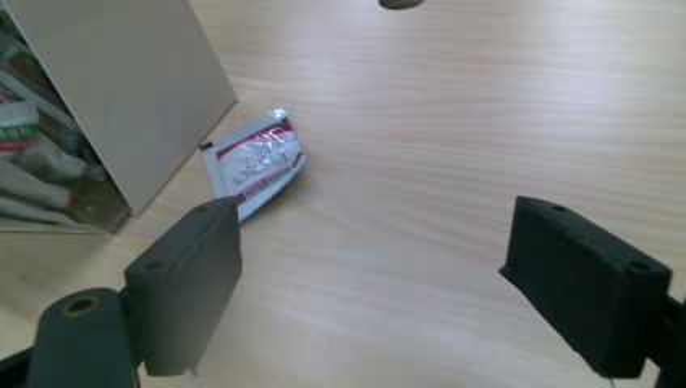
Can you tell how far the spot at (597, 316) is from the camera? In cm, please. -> 6.9 cm
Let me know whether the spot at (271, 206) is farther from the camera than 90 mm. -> Yep
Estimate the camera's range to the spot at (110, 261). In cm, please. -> 22.2 cm
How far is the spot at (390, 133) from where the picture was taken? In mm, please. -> 244 mm
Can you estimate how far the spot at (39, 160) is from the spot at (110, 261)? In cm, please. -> 7.1 cm
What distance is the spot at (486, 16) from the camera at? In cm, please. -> 30.2 cm
